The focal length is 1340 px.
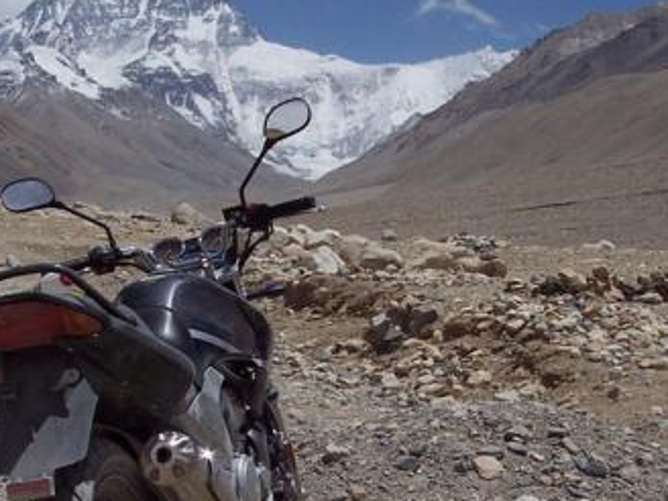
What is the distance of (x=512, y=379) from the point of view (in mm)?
9701

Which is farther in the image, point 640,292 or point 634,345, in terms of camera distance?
point 640,292

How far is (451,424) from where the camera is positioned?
6952 millimetres

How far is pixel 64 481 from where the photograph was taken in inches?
150

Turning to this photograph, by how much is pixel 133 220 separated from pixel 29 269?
25.2 metres

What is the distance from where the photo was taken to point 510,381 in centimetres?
968

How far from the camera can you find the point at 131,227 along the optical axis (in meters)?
27.5

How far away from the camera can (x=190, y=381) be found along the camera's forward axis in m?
4.20

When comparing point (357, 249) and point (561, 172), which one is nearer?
point (357, 249)

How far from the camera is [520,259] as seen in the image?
16.2 m

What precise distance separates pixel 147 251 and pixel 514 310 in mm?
5958

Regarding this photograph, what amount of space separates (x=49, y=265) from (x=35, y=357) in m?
0.31

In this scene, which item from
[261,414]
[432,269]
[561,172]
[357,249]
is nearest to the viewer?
[261,414]

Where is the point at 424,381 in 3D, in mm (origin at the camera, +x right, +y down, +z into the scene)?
(663, 967, 9905)

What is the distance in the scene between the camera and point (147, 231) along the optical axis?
2698cm

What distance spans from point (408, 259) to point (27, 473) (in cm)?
1305

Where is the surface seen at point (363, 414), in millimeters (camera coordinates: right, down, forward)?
(190, 1071, 8771)

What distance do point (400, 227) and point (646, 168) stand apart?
18.8 metres

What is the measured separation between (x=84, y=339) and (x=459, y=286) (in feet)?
29.5

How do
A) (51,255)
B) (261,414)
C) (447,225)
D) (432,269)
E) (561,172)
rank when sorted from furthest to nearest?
(561,172) > (447,225) > (51,255) > (432,269) > (261,414)

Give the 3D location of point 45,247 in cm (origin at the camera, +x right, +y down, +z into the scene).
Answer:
(-508, -5, 2338)

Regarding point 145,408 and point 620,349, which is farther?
point 620,349

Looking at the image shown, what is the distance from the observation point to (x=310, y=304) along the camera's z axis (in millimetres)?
13267
